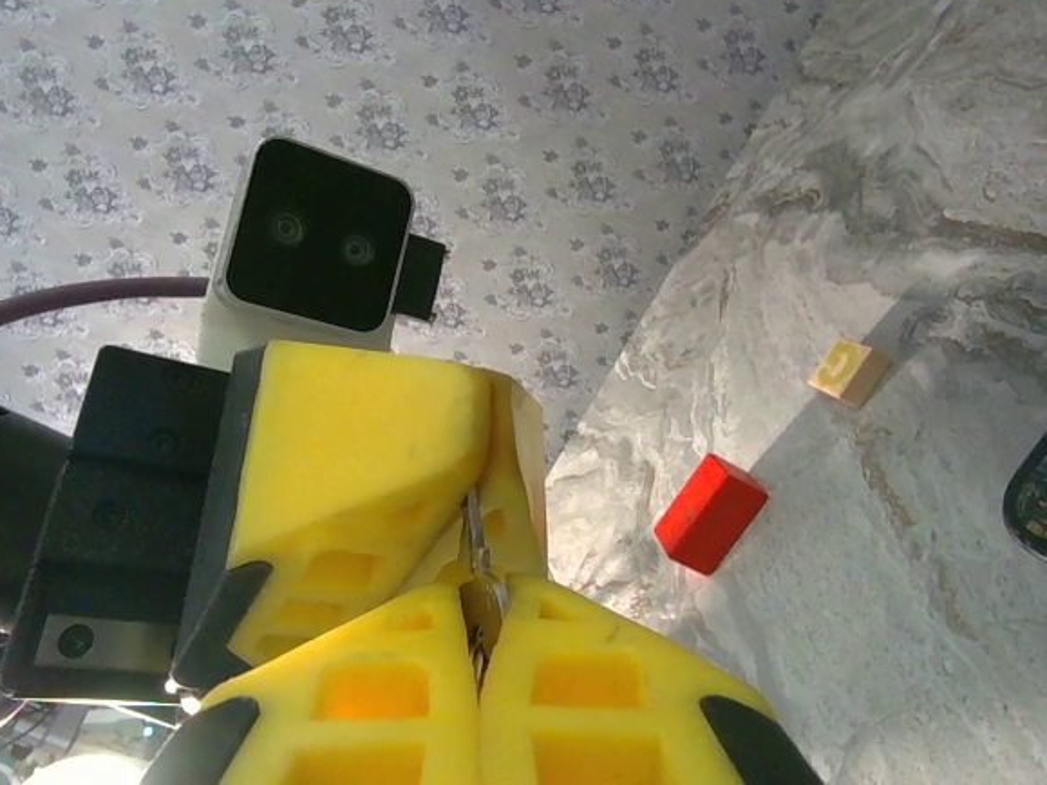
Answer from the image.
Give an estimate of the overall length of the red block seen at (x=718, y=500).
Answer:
about 6.2 cm
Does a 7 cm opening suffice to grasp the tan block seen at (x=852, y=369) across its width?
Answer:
yes
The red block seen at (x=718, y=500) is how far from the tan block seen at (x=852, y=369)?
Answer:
about 9.8 cm
